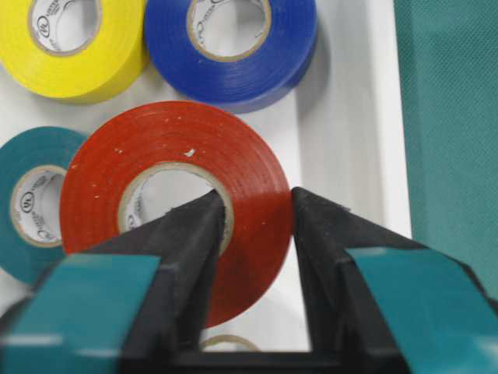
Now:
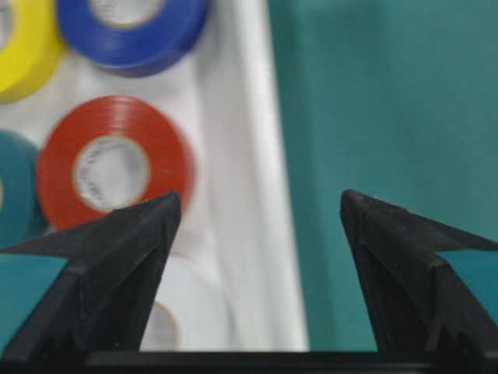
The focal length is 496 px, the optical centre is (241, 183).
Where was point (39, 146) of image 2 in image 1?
hidden
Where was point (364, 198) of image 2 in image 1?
on the gripper
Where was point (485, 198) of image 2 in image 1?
out of view
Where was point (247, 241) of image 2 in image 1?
hidden
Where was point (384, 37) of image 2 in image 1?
out of view
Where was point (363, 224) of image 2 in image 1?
on the gripper
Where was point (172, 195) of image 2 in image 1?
moved
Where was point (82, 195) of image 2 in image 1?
hidden
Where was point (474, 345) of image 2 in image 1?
on the gripper
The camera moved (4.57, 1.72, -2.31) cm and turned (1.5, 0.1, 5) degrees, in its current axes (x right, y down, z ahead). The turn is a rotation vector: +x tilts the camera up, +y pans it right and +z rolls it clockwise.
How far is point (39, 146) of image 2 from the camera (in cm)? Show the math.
Match in image 1: hidden, so can't triangulate
Depth by eye ≈ 25.7 cm
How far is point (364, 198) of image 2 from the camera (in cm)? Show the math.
Match in image 1: it moves with the camera, so can't triangulate
Depth by eye ≈ 15.0 cm
